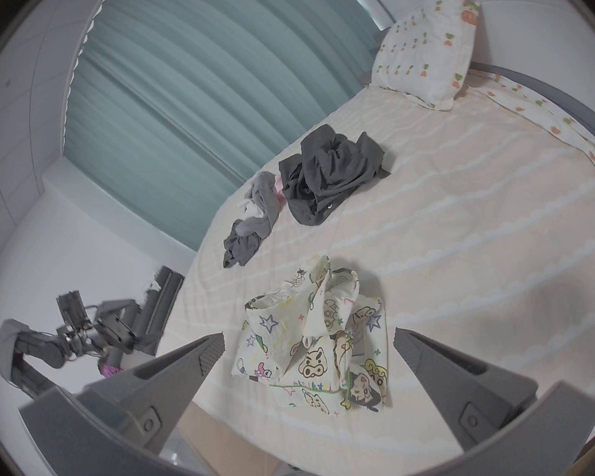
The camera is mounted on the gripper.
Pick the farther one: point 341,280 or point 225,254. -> The farther one is point 225,254.
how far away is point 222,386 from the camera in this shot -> Somewhere near 34.9cm.
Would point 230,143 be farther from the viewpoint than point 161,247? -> No
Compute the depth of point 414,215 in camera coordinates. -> Close to 26.8cm.
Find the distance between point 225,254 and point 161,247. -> ~240.3cm
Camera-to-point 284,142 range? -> Approximately 142.0cm.
